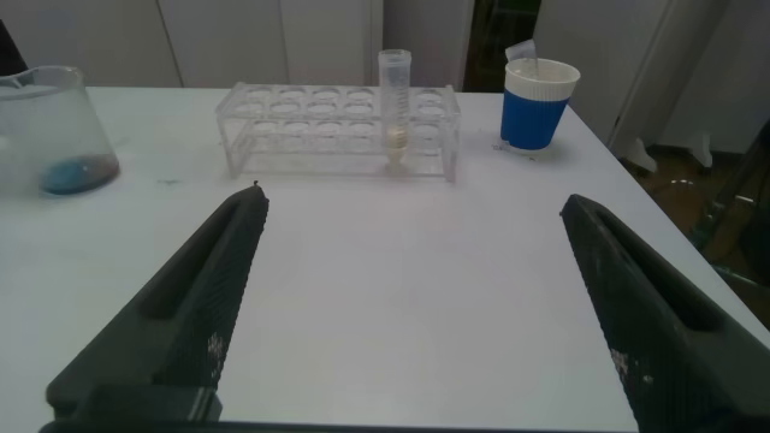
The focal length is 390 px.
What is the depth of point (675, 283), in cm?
8.4
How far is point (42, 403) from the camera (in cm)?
23.0
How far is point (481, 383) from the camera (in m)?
0.243
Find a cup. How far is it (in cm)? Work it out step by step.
Pixel: (542, 79)
Edge pixels: (536, 150), (543, 59)
Span in pixels = sqrt((543 - 536)^2 + (150 - 59)^2) = 91 px
Real span ≈ 10.1 cm
Depth = focal length * real span / span in pixels = 390 * 10.1 / 91 = 43.3 cm
